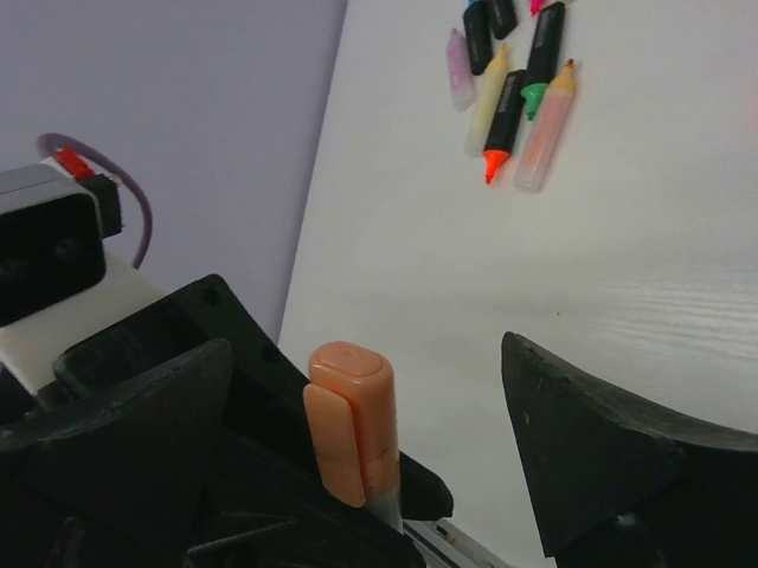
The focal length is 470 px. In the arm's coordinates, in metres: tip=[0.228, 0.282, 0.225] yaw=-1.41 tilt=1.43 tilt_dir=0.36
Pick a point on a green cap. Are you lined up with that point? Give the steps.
Green cap: at (533, 94)
Where the gripper would land if lowered vertically: (683, 410)
Error right in the picture ≈ -0.031 m
Error up in the picture ≈ 0.250 m
Picture right, in the arm's axes = (cos(yaw), sin(yaw)) = (cos(-1.41), sin(-1.41)) = (0.160, -0.987)
Picture up, in the arm's axes = (-sin(yaw), cos(yaw)) = (0.987, 0.160)
Move = error right × picture right + error up × picture up = -0.031 × (0.160, -0.987) + 0.250 × (0.987, 0.160) = (0.242, 0.071) m
New position = tip + move = (0.228, 0.282) + (0.242, 0.071) = (0.470, 0.353) m
Length of the move = √(0.242² + 0.071²) = 0.252 m
Lined up (within 0.02 m)? 0.252 ≥ 0.02, so no
